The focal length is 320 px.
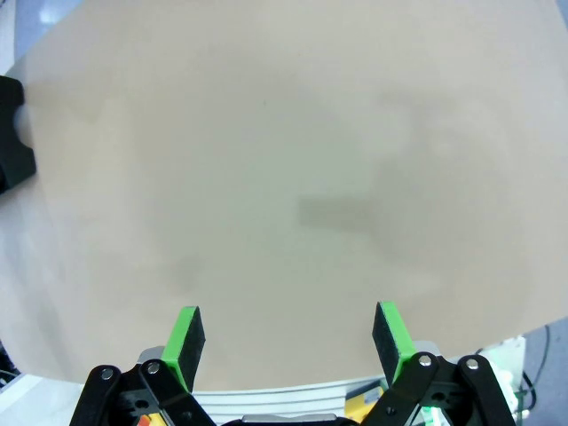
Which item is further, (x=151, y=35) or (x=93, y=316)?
(x=93, y=316)

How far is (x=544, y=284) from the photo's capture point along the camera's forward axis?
0.293 metres

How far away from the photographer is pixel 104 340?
437 millimetres

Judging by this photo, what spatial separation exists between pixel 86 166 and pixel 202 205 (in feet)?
0.598

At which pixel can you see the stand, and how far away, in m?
(13, 134), 0.349 m

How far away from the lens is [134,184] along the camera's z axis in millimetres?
361

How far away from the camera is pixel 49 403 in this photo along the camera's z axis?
2.750ft

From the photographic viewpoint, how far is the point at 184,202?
0.353 meters

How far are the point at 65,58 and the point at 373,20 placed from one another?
40.6cm

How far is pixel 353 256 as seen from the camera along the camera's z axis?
0.331 meters

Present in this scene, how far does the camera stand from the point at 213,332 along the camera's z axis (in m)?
0.387

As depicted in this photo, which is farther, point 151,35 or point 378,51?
point 151,35

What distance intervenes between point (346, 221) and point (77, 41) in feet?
1.406

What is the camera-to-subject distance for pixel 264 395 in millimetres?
563

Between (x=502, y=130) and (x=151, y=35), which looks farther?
(x=151, y=35)

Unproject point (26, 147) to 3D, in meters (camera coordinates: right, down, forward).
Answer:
(-0.393, -0.109, 0.373)

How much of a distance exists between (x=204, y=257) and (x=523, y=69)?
16.44 inches

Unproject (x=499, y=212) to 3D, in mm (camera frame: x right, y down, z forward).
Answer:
(228, -7, 290)
